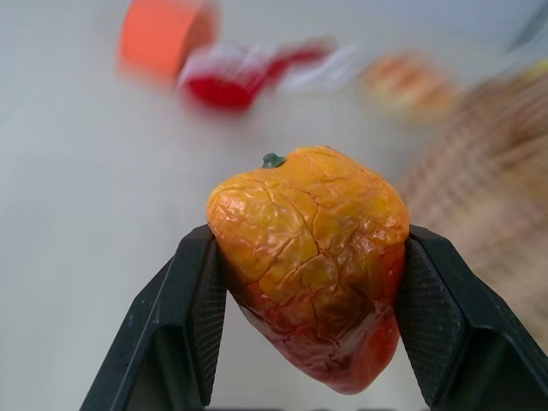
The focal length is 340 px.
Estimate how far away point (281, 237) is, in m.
0.076
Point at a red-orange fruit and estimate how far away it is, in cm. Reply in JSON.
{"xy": [313, 258], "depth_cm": 7.4}
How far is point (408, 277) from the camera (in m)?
0.082
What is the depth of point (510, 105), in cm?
13.9
